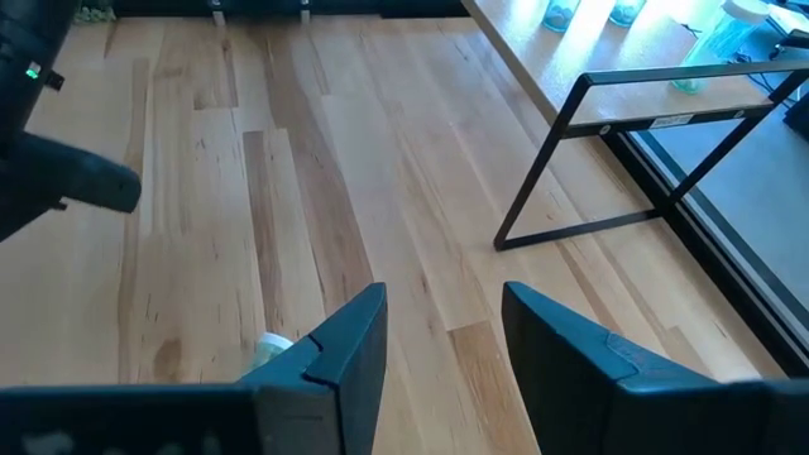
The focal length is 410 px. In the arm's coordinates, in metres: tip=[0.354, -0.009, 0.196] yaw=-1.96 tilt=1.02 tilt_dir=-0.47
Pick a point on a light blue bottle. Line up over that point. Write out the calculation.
Light blue bottle: pixel (709, 48)
Where the gripper would land: (388, 443)
Error right in the image ≈ 0.201 m
Error up in the image ≈ 0.221 m
Image right, in the arm's axes = (cos(yaw), sin(yaw)) = (cos(-1.96), sin(-1.96)) = (-0.379, -0.925)
Image up, in the arm's axes = (-sin(yaw), cos(yaw)) = (0.925, -0.379)
Move = error right · image right + error up · image up = 0.201 · (-0.379, -0.925) + 0.221 · (0.925, -0.379) = (0.128, -0.270) m
Target = tip + move = (0.354, -0.009) + (0.128, -0.270) = (0.482, -0.279) m
Distance to move = √(0.128² + (-0.270)²) = 0.299 m
Lined up before moving (within 0.02 m)? 0.299 ≥ 0.02, so no
